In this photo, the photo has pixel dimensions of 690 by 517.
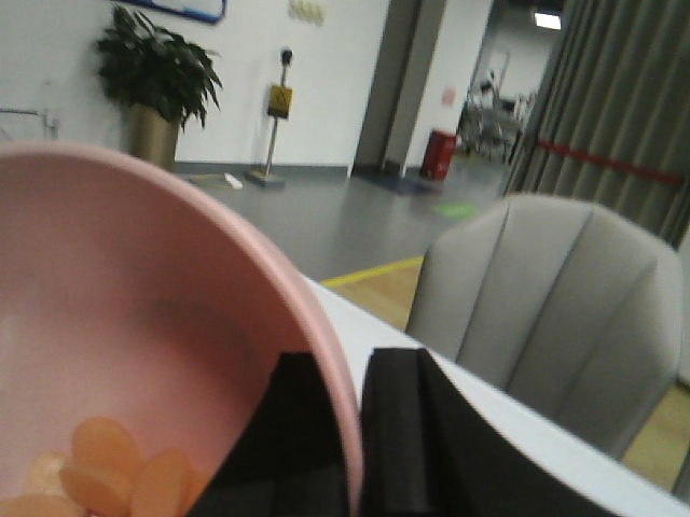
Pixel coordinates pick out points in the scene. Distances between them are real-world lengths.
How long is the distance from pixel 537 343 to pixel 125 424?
1.036m

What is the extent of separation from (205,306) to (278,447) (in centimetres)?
7.0

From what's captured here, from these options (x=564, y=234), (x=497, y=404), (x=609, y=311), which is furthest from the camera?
(x=564, y=234)

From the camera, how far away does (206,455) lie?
0.156 meters

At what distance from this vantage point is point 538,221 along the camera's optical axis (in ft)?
3.559

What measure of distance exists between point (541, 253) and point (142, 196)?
1059mm

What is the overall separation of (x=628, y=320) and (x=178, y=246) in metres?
0.978

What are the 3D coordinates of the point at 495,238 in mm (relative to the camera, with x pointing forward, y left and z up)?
(1095, -316, 16)

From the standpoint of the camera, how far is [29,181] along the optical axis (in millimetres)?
116

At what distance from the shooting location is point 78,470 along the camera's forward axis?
15.3cm

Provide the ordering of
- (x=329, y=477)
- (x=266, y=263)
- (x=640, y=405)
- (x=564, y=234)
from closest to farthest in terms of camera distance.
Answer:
(x=329, y=477) < (x=266, y=263) < (x=640, y=405) < (x=564, y=234)

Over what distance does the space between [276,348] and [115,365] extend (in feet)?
0.175

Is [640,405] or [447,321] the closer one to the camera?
[640,405]

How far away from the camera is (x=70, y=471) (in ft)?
0.503

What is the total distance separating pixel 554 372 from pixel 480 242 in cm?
28.7

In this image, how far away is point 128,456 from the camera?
157 millimetres

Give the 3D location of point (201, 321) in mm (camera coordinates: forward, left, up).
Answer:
(153, 41, -22)

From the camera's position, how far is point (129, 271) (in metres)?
0.146

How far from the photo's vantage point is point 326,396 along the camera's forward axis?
0.103m

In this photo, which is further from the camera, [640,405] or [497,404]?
[640,405]

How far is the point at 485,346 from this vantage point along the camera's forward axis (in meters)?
1.115

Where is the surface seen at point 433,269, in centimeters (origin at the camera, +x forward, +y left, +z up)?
(108.1, -18.7, -4.8)

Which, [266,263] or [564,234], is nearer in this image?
[266,263]
